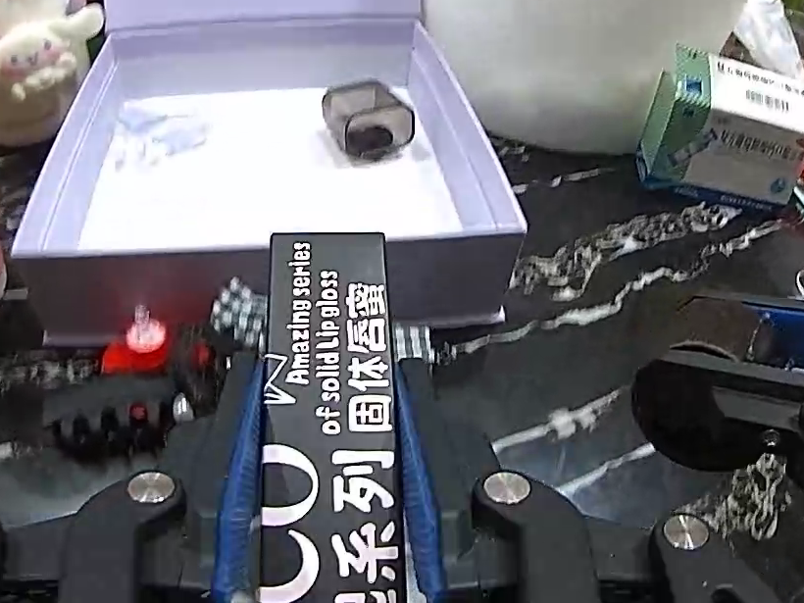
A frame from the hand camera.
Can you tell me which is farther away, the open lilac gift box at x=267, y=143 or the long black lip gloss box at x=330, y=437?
the open lilac gift box
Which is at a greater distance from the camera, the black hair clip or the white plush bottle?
the white plush bottle
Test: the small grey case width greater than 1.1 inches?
yep
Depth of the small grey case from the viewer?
14.0 inches
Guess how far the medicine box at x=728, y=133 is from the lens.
12.5 inches
